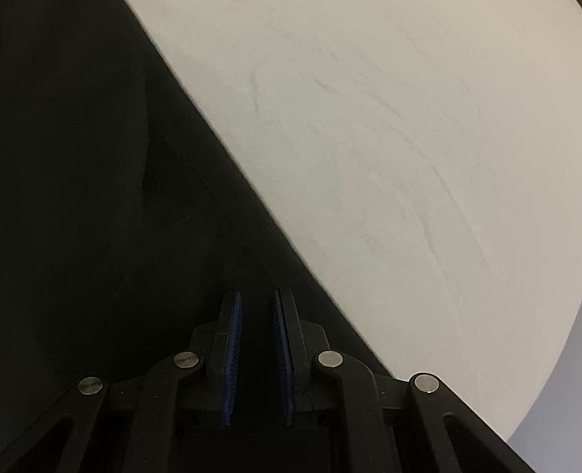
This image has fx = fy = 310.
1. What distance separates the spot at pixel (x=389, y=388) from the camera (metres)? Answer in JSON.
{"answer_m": 0.079}
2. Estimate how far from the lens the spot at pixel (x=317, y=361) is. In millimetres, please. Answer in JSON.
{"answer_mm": 82}
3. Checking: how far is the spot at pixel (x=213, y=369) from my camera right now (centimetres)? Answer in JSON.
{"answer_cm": 7.8}
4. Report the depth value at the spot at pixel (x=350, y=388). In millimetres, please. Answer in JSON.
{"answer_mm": 72}
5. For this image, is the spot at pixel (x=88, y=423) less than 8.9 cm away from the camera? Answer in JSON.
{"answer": true}
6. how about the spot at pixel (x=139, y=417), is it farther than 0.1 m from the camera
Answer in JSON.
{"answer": false}
